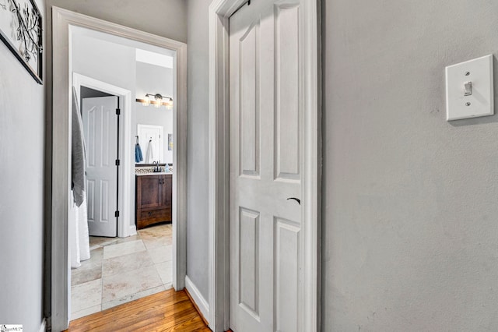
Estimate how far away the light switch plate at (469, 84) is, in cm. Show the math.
Edges: (469, 59), (469, 118)
Physical span ≈ 12.4 cm
Span in the image = 118 − 59 = 59 px
Focal length ≈ 240 px
Depth = focal length × physical span / span in the image = 240 × 12.4 / 59 = 50.4 cm
